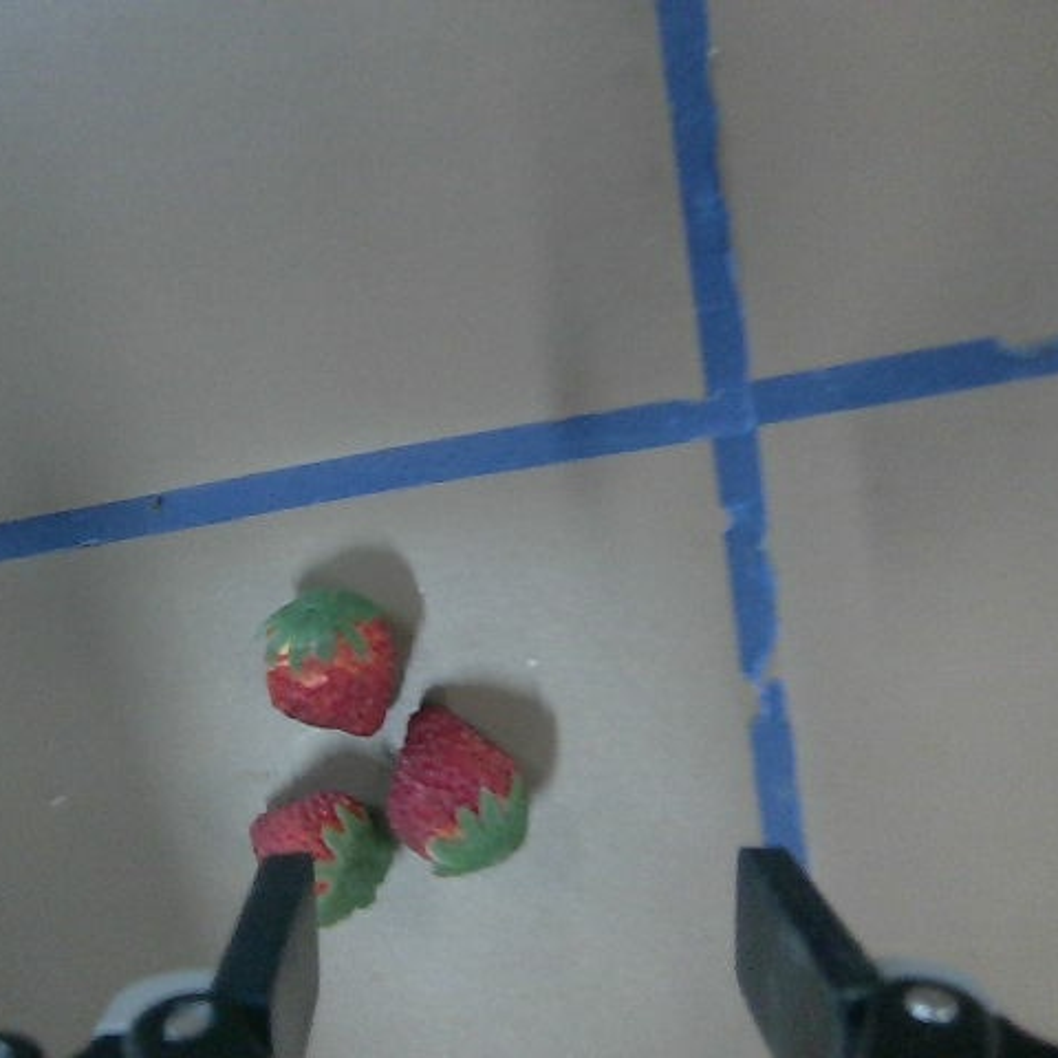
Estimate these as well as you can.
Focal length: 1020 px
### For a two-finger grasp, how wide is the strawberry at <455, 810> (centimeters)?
3.4cm

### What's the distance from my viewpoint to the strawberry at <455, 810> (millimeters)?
226mm

